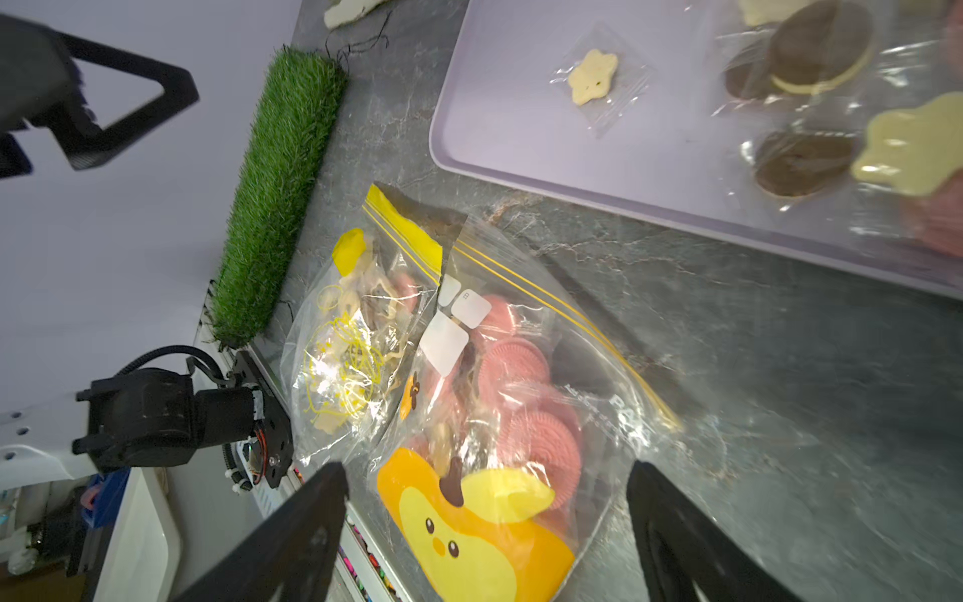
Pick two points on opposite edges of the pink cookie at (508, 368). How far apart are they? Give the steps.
Real span: about 4.2 cm
Edges: (477, 386), (540, 352)
Apparent span = sqrt((540 - 477)^2 + (386 - 352)^2) = 72 px
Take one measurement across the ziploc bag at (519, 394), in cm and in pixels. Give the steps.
Real span: about 16.7 cm
Edges: (409, 544), (581, 312)
Apparent span = sqrt((581 - 409)^2 + (544 - 312)^2) = 289 px
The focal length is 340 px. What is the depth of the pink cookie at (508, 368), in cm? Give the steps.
Distance = focal length * real span / apparent span = 340 * 4.2 / 72 = 19.8 cm
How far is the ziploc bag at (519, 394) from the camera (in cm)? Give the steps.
Distance = focal length * real span / apparent span = 340 * 16.7 / 289 = 19.6 cm
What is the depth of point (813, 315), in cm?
14.5
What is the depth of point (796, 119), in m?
0.152
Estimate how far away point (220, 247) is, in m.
0.591
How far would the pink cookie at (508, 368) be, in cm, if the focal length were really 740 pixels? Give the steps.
Distance = focal length * real span / apparent span = 740 * 4.2 / 72 = 43.2 cm
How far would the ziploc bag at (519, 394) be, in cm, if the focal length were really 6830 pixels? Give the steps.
Distance = focal length * real span / apparent span = 6830 * 16.7 / 289 = 394.7 cm
